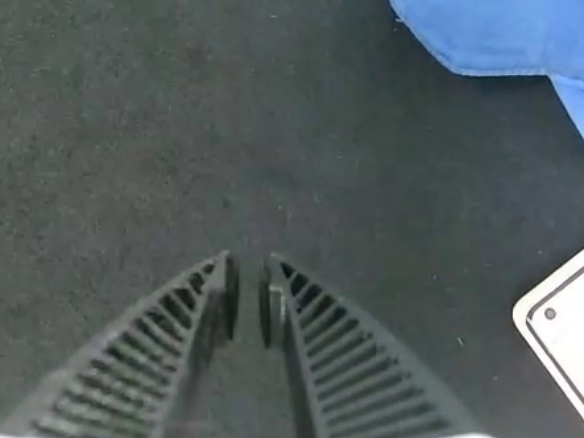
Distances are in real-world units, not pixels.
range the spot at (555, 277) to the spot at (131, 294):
17.2 cm
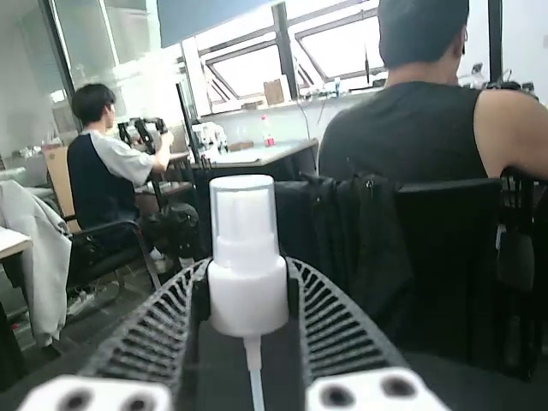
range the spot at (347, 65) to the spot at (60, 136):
199.6 cm
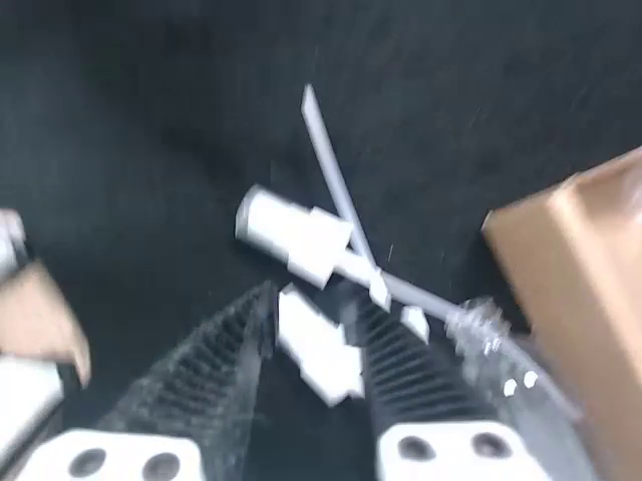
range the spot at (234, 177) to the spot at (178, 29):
6.8 cm
